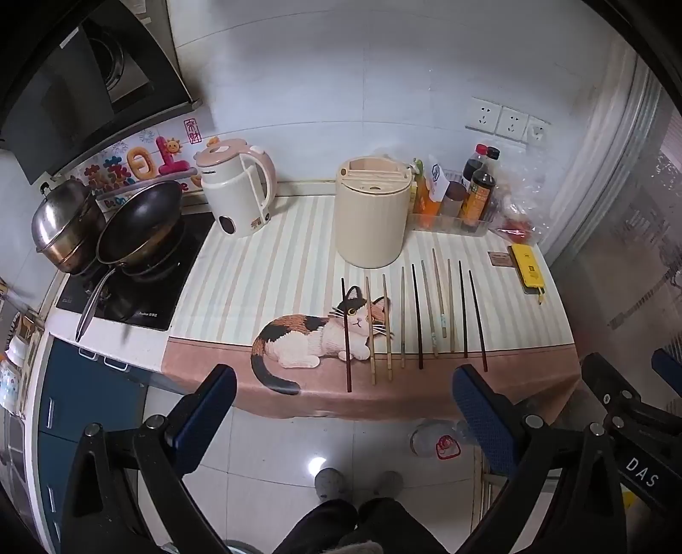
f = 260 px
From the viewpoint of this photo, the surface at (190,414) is 2.9 inches away.
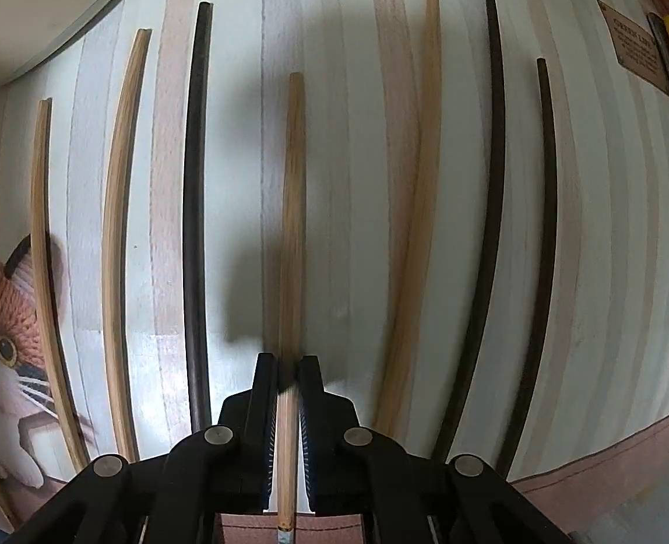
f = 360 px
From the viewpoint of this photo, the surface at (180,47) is 4.2 inches away.
